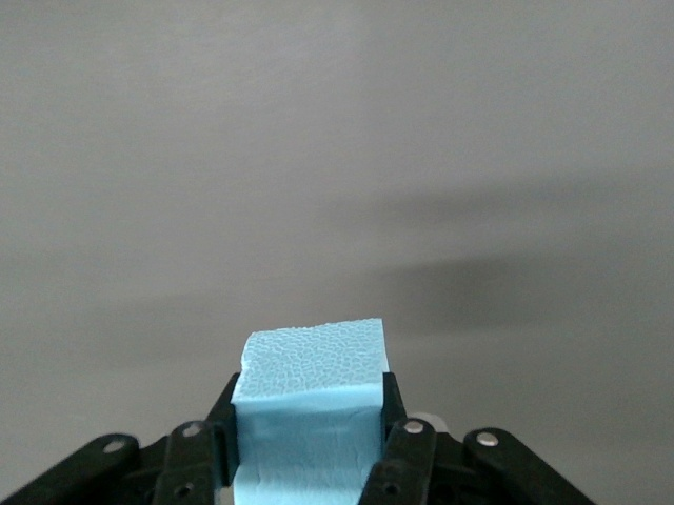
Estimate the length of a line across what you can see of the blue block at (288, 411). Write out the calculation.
Actual span ≈ 4.5 cm
Edges: (236, 411), (380, 411)
Apparent span = 380 - 236 = 144 px
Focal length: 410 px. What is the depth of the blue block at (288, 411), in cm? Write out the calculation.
Distance = focal length * actual span / apparent span = 410 * 4.5 / 144 = 12.8 cm
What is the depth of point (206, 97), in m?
0.371
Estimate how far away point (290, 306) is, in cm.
43.3
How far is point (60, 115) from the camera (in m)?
0.380
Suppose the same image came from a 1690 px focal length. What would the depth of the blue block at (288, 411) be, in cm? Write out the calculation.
Distance = focal length * actual span / apparent span = 1690 * 4.5 / 144 = 52.8 cm
